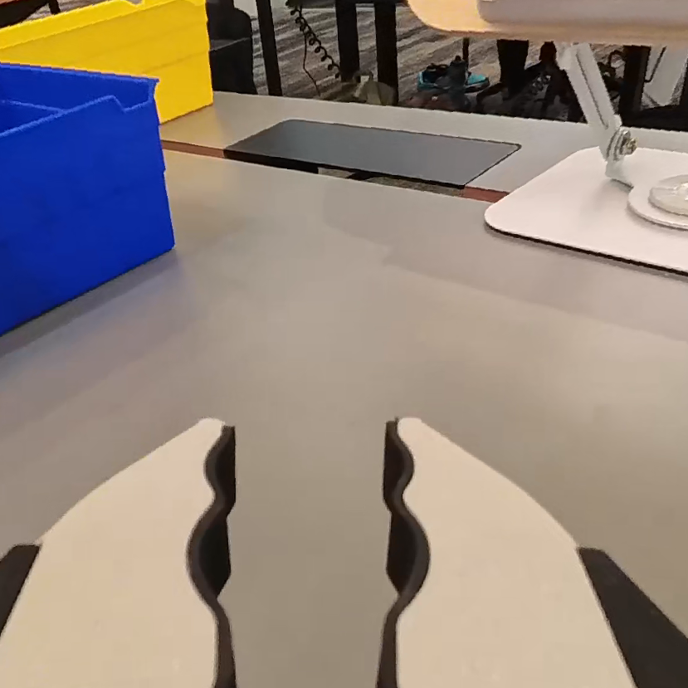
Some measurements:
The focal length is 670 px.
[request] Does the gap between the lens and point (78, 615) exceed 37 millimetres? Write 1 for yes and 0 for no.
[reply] 1
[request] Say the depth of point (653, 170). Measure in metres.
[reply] 0.494 metres.
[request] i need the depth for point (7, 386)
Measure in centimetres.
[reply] 35.0 centimetres.
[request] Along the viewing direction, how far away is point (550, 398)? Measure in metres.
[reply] 0.301 metres.
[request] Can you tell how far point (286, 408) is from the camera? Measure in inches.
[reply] 12.3 inches.
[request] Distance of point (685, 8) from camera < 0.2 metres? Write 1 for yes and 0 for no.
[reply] 0
